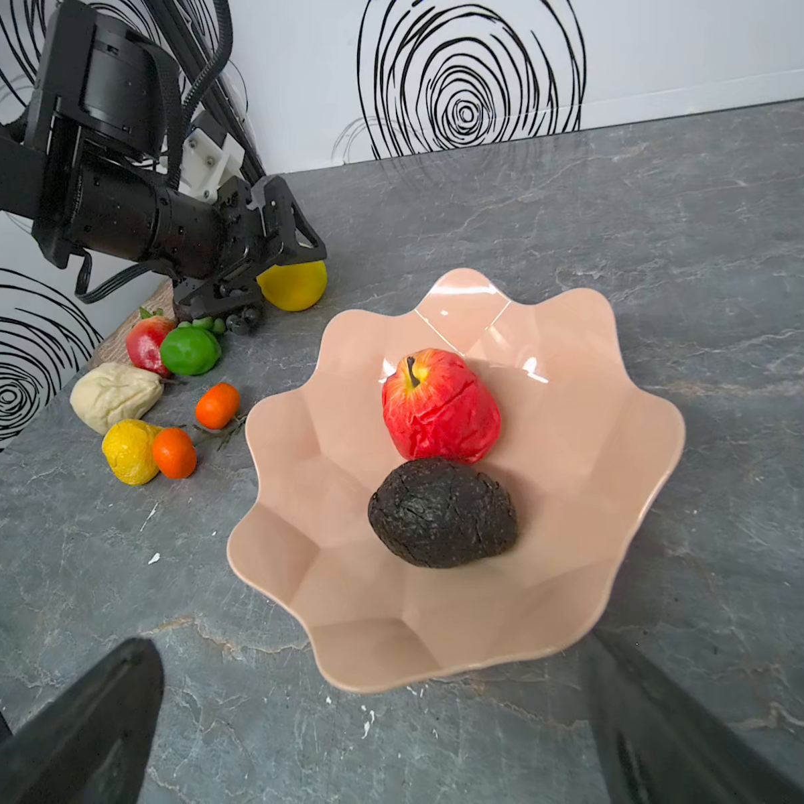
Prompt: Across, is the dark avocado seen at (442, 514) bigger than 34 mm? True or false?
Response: True

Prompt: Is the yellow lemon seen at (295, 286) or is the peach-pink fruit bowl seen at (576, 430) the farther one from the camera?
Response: yellow lemon

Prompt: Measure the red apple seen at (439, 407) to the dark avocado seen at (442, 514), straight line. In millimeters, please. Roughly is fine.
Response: 58

